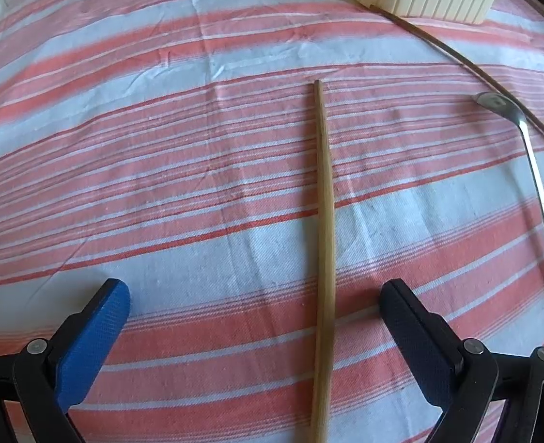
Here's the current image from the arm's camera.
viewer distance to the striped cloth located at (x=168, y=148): 13 cm.
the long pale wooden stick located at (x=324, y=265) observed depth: 12 cm.
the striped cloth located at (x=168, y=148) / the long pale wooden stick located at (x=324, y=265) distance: 9 cm.
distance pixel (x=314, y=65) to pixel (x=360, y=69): 3 cm.
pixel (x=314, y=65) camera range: 15 cm.
